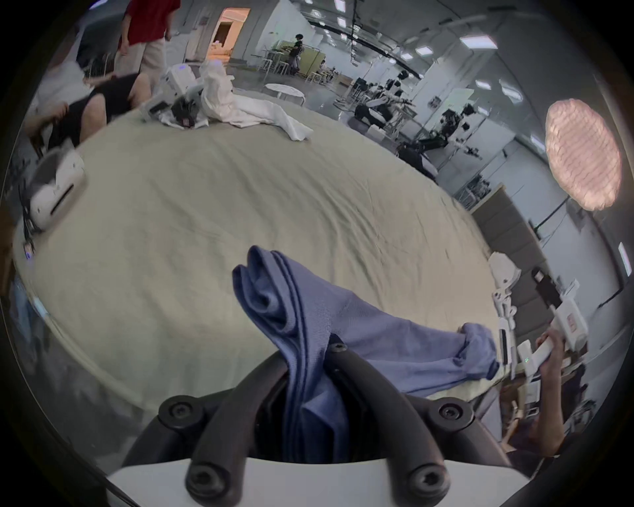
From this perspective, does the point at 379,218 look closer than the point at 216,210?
No

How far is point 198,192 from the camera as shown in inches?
10.49

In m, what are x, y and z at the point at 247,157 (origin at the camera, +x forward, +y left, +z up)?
(0.362, 0.154, 0.214)

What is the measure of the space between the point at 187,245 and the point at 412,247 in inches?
18.79

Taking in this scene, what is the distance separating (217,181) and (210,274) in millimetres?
184

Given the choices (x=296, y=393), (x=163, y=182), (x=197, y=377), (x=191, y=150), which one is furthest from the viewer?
(x=191, y=150)

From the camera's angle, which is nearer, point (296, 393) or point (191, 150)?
point (296, 393)

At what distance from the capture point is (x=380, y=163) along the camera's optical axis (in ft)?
2.260

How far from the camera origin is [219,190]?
286mm

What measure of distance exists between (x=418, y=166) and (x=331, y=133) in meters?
2.210

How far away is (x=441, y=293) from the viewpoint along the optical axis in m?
0.406

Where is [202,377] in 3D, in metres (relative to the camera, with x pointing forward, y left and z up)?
(0.149, 0.125, -0.134)

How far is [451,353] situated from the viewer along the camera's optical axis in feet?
0.916

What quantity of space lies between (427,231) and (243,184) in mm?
542

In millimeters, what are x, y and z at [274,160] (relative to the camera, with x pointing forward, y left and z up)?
(394, 99, 217)

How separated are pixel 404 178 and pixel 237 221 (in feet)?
2.408

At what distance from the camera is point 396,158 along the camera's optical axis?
2.894ft

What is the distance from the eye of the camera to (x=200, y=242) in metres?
0.227

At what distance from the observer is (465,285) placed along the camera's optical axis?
1.627 ft

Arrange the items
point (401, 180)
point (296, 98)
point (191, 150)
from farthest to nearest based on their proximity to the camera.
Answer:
point (296, 98)
point (401, 180)
point (191, 150)

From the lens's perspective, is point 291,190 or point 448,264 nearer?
point 291,190

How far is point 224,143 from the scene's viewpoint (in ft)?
1.183

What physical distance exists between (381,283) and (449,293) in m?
0.264
